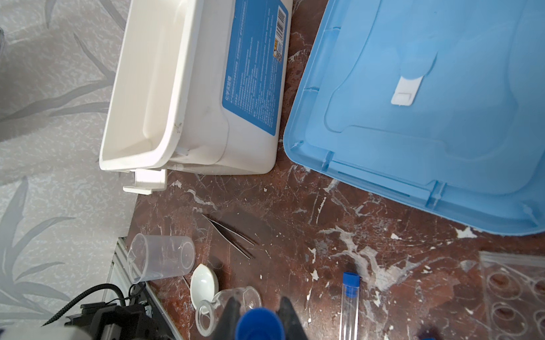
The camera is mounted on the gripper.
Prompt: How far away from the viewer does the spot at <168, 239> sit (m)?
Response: I'd estimate 0.386 m.

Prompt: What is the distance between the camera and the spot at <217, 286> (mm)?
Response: 343 mm from the camera.

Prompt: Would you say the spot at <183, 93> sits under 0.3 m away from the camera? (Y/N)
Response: Y.

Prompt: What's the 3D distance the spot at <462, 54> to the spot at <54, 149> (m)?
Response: I get 0.799 m.

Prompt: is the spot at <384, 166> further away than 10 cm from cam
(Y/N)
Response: Y.

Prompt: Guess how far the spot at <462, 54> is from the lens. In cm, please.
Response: That's 21.4 cm.

